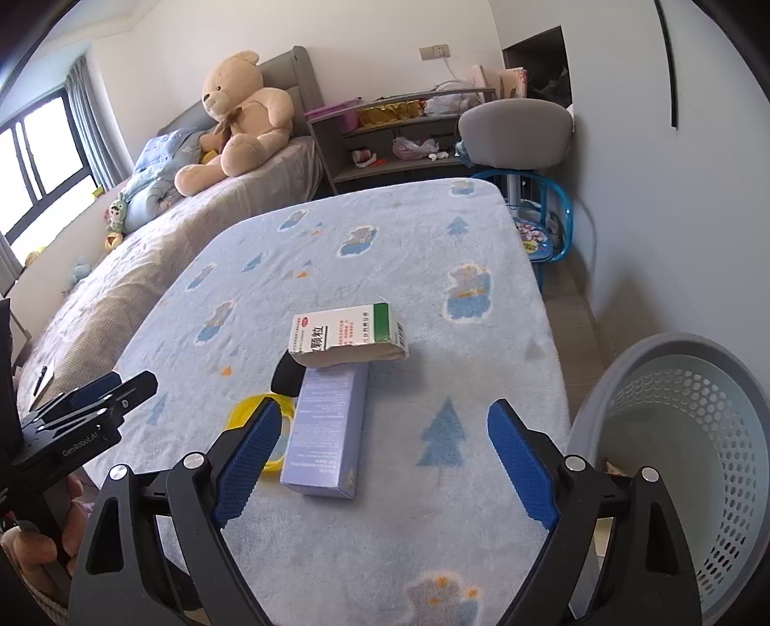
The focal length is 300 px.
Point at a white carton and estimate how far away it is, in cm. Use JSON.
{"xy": [349, 337], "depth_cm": 21.1}
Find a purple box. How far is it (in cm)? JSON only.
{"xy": [327, 429], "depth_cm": 19.1}
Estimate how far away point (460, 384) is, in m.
0.227
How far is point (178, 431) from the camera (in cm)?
25.3
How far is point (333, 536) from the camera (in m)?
0.161
